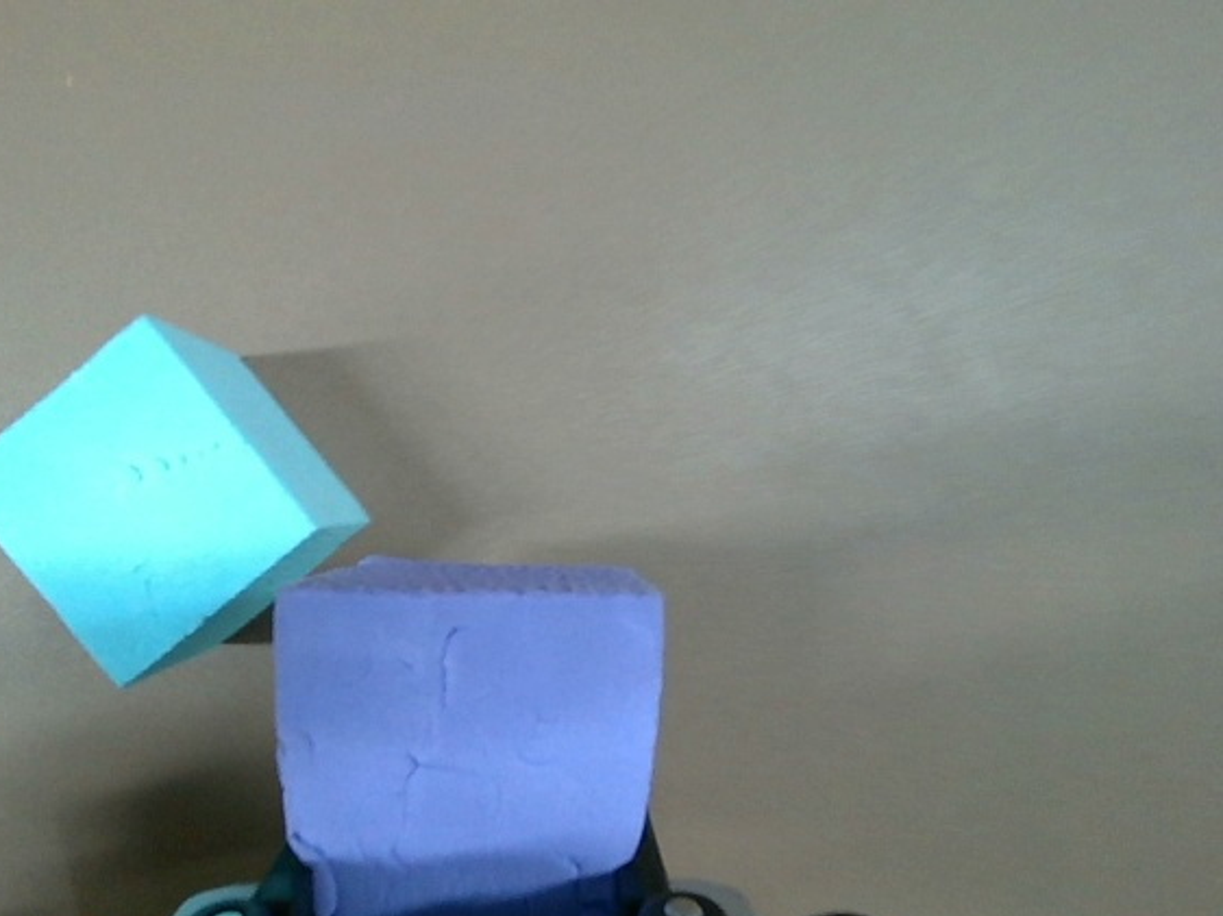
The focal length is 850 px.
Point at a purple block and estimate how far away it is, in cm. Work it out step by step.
Pixel: (466, 708)
Edges: (279, 772), (649, 778)
Size in the image = sqrt((649 - 279)**2 + (778 - 772)**2) = 370 px
Real size ~ 5.4 cm
Depth = focal length * real size / size in the image = 850 * 5.4 / 370 = 12.4 cm
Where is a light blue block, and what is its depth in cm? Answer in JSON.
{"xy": [157, 494], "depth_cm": 18.6}
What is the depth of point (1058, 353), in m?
0.24
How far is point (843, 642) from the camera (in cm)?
24.3
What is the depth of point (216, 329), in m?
0.24
